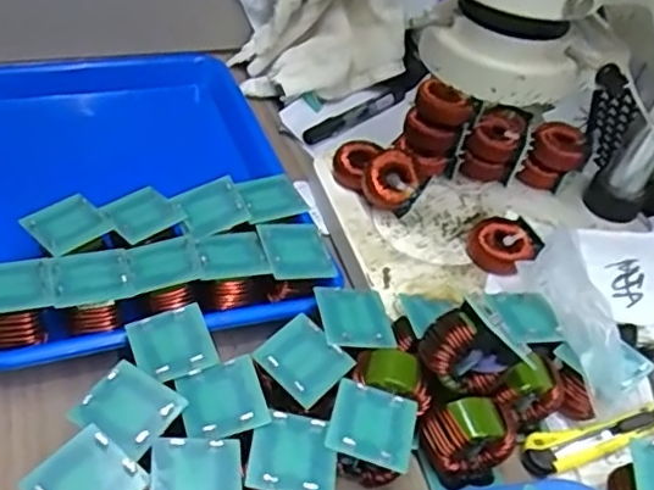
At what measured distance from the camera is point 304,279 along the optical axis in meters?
0.46

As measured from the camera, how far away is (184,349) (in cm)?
39.4

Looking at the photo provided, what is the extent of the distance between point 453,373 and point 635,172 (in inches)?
10.66

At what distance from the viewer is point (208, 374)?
385mm

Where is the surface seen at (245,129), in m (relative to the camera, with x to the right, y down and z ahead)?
(-0.081, -0.113, 0.693)

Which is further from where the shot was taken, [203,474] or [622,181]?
[622,181]

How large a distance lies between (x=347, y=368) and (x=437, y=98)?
243 millimetres

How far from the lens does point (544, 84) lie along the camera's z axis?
412mm

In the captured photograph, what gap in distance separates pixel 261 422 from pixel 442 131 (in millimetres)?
297

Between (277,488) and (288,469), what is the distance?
0.01 m

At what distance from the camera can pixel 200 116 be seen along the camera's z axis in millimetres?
684

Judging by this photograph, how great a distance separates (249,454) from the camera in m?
0.35

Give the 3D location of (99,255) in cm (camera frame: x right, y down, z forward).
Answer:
(-14.5, 0.7, 43.4)

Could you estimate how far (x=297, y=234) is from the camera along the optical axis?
0.48m

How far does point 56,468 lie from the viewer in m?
0.33

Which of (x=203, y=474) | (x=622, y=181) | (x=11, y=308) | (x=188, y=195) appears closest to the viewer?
(x=203, y=474)

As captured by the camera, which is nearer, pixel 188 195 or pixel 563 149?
pixel 188 195

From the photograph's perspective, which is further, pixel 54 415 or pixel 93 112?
pixel 93 112

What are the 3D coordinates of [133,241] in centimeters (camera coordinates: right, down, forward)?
(-12.9, -0.2, 45.6)

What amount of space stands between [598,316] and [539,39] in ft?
0.53

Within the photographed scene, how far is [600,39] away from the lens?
1.433ft

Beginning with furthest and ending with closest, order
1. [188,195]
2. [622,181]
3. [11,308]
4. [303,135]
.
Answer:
[303,135] → [622,181] → [188,195] → [11,308]

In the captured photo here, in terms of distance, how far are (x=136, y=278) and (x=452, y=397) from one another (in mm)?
201
